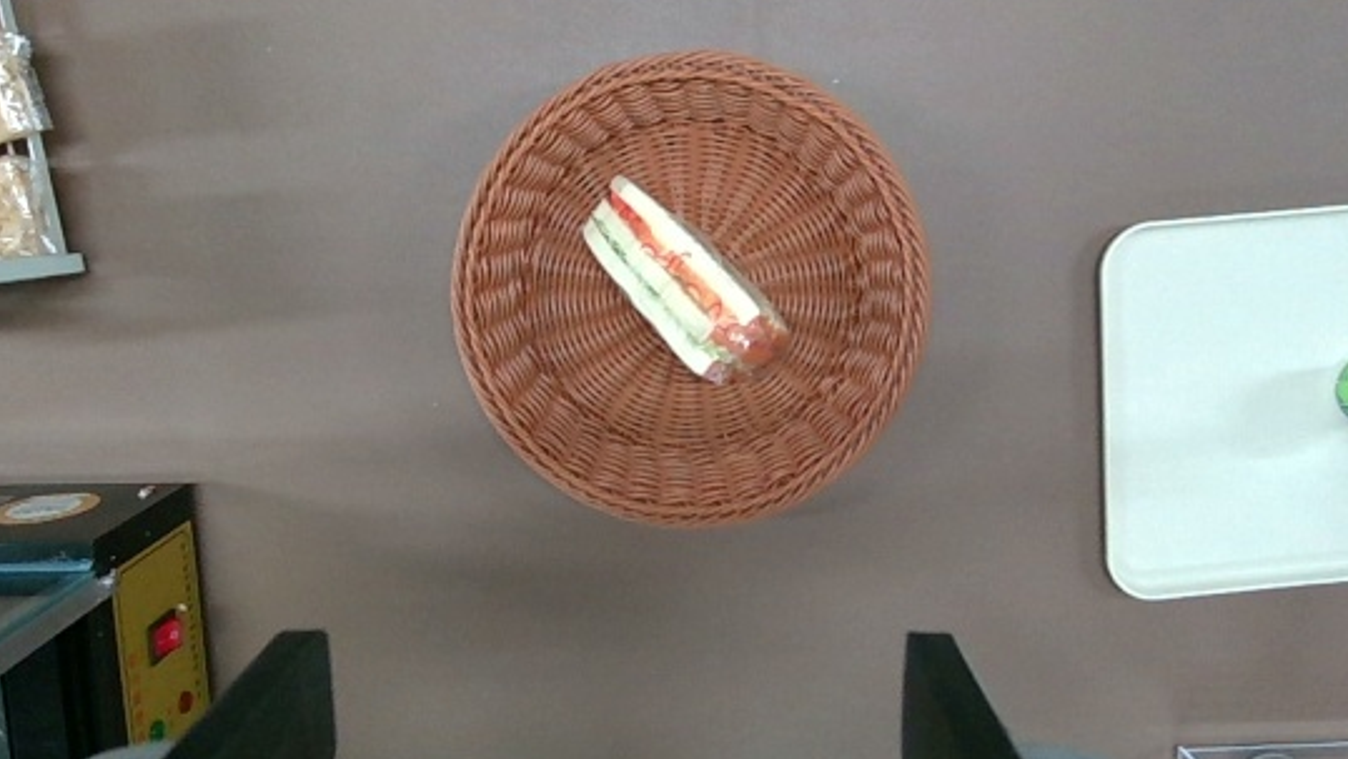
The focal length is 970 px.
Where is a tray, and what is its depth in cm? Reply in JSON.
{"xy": [1231, 449], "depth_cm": 64.1}
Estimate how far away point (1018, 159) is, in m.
0.61
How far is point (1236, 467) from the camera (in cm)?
64.2
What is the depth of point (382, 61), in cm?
59.6
